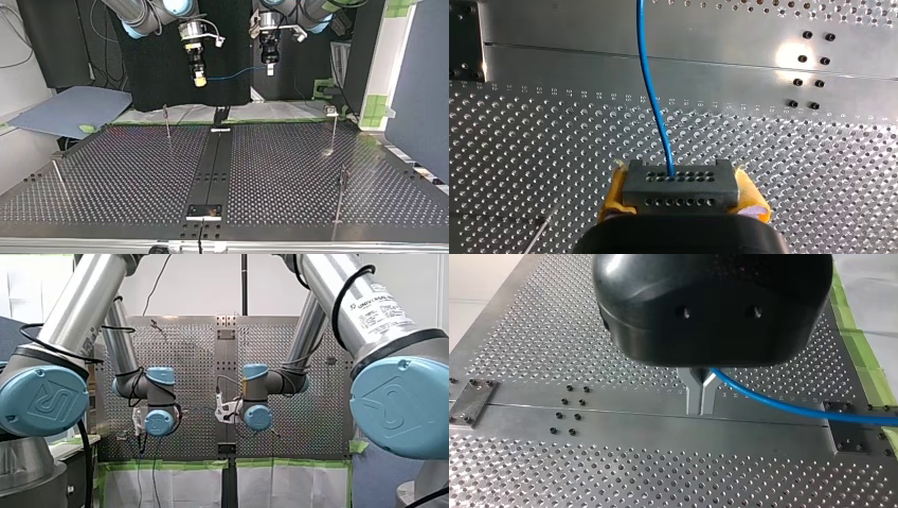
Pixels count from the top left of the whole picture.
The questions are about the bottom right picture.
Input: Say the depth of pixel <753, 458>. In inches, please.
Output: Approximately 19.4 in.
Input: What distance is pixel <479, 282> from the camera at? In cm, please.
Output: I'd say 78.9 cm.
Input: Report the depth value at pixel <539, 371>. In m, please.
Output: About 0.600 m from the camera.
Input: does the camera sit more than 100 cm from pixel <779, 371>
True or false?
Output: false
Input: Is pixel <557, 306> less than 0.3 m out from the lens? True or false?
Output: false
